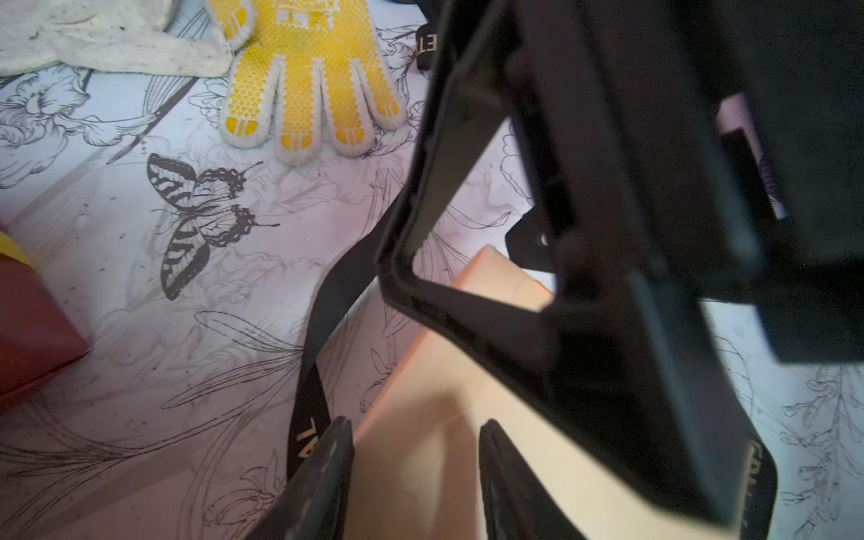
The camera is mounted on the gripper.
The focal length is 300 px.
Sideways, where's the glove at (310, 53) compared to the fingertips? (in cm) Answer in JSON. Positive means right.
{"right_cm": -8.0}
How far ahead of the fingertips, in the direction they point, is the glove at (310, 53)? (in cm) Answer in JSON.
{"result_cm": 20.9}
